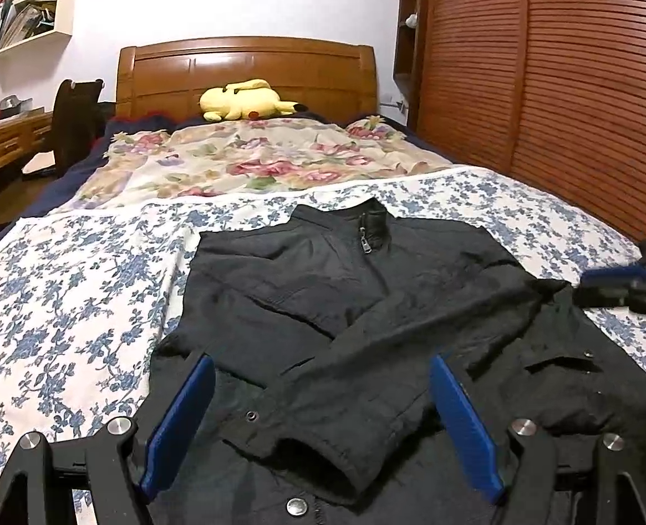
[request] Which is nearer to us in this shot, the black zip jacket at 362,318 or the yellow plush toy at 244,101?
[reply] black zip jacket
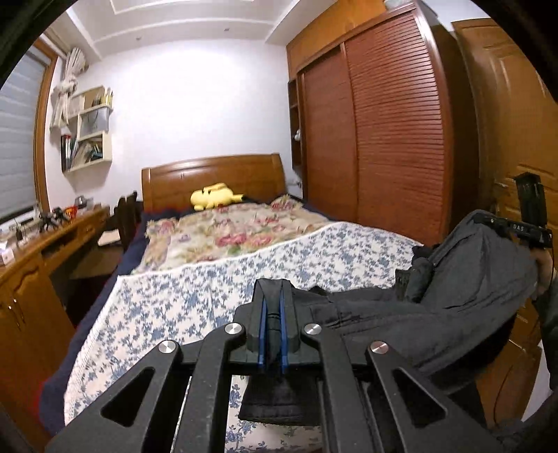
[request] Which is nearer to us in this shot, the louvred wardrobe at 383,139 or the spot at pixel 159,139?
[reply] louvred wardrobe at 383,139
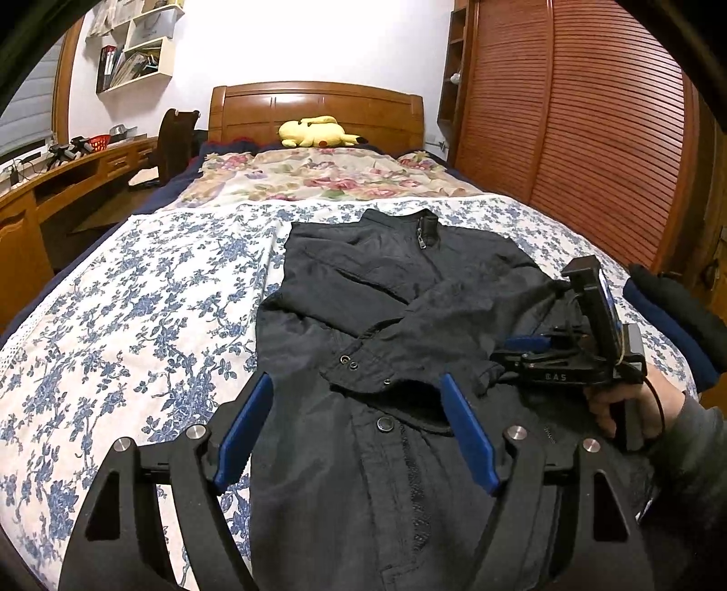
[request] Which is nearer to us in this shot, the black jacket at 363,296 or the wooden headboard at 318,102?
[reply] black jacket
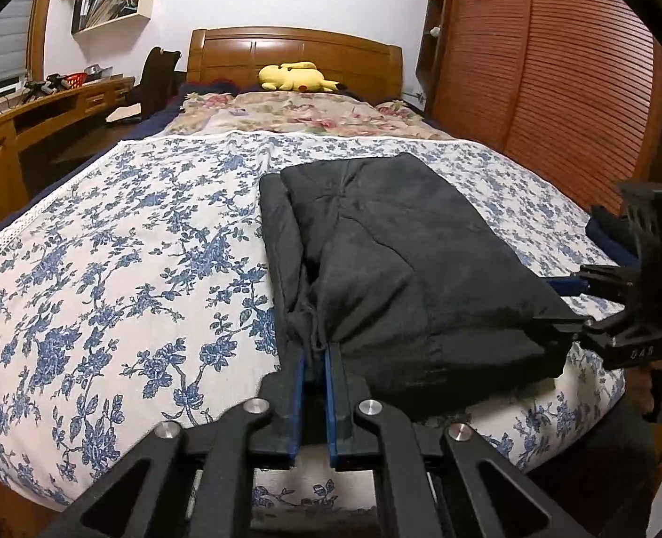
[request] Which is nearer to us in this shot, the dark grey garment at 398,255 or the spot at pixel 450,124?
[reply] dark grey garment at 398,255
